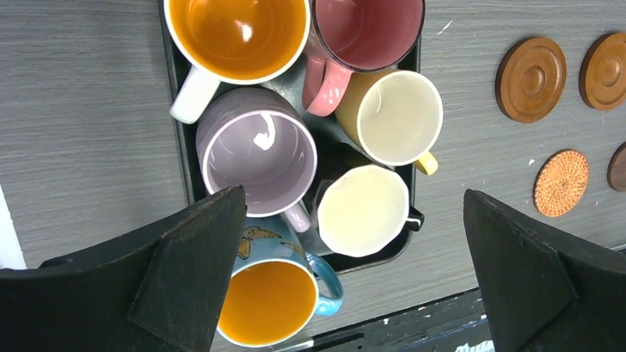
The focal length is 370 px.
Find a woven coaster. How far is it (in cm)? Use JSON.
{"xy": [563, 177], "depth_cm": 55.6}
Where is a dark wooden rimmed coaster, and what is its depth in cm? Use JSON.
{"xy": [532, 70], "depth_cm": 47.5}
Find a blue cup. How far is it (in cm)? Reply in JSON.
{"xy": [274, 299], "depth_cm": 33.6}
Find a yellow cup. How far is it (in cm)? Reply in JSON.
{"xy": [388, 113], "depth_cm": 35.6}
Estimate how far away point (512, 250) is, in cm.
10.0
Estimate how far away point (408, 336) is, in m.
0.535
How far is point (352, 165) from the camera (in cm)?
30.6
